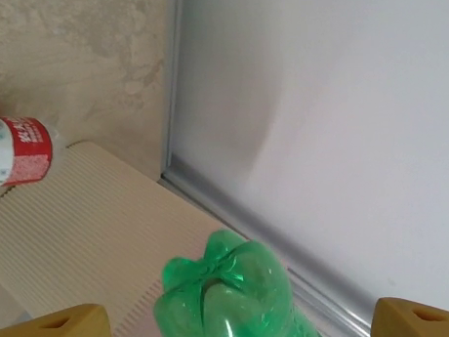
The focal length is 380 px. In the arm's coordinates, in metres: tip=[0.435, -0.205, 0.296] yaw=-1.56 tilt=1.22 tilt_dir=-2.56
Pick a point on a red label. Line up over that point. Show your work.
Red label: at (33, 148)
Going straight down, the gripper lands: left of the image
Offset right in the image ≈ -0.010 m (as if seen from straight overhead; perspective puts the point's pixel right of the landing spot)
Offset up in the image ≈ -0.218 m
Image right, in the arm's axes = (cos(yaw), sin(yaw)) = (cos(-1.56), sin(-1.56)) = (0.011, -1.000)
Image up, in the arm's axes = (-sin(yaw), cos(yaw)) = (1.000, 0.011)
Move = offset right · image right + offset up · image up = -0.010 · (0.011, -1.000) + (-0.218) · (1.000, 0.011) = (-0.218, 0.008) m
New position = tip + move = (0.435, -0.205) + (-0.218, 0.008) = (0.217, -0.197) m
Distance to move = √((-0.218)² + 0.008²) = 0.218 m
Already lined up (within 0.02 m)? 0.218 ≥ 0.02, so no
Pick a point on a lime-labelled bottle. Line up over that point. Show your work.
Lime-labelled bottle: at (228, 317)
Going straight down, the gripper lands: left of the image
Offset right in the image ≈ -0.010 m (as if seen from straight overhead; perspective puts the point's pixel right of the landing spot)
Offset up in the image ≈ -0.061 m
Image right, in the arm's axes = (cos(yaw), sin(yaw)) = (cos(-1.56), sin(-1.56)) = (0.011, -1.000)
Image up, in the arm's axes = (-sin(yaw), cos(yaw)) = (1.000, 0.011)
Move = offset right · image right + offset up · image up = -0.010 · (0.011, -1.000) + (-0.061) · (1.000, 0.011) = (-0.061, 0.009) m
New position = tip + move = (0.435, -0.205) + (-0.061, 0.009) = (0.374, -0.196) m
Distance to move = √((-0.061)² + 0.009²) = 0.062 m
Already lined up (within 0.02 m)? 0.062 ≥ 0.02, so no
